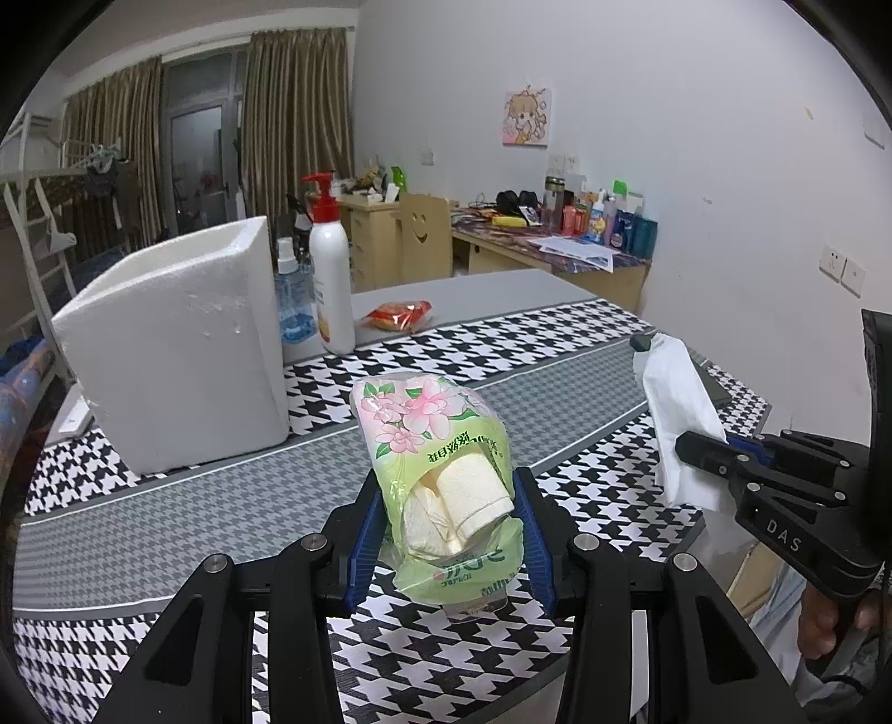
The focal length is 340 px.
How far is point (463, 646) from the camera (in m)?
0.15
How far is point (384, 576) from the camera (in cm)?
18.0
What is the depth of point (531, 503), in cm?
9.5
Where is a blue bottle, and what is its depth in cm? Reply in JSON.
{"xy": [295, 277], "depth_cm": 35.6}
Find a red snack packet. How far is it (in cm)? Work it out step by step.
Pixel: (394, 315)
Edges: (363, 319), (428, 315)
Size in the image = sqrt((428 - 363)^2 + (319 - 315)^2) = 65 px
Physical size: about 8.3 cm
Depth = focal length * physical size / size in the image = 340 * 8.3 / 65 = 43.4 cm
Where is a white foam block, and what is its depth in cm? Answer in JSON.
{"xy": [171, 345], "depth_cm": 17.0}
